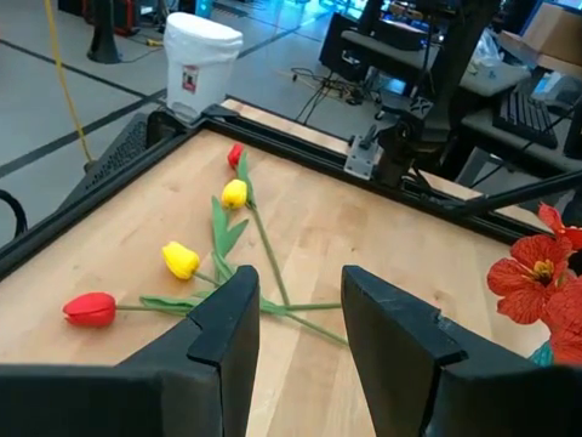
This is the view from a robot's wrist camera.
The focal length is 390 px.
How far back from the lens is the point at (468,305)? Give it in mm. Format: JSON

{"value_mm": 561}

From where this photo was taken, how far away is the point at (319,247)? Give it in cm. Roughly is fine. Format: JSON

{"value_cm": 57}

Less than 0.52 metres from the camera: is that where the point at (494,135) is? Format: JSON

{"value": false}

